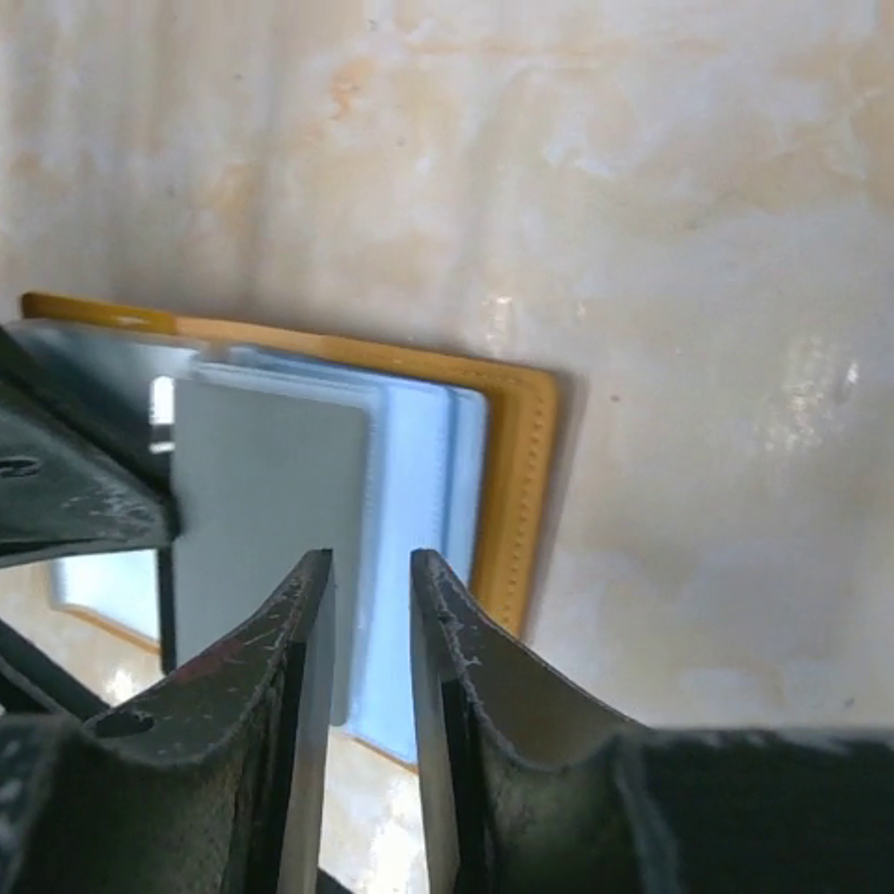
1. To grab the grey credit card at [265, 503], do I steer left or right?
left
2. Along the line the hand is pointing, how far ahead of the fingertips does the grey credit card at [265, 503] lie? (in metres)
0.035
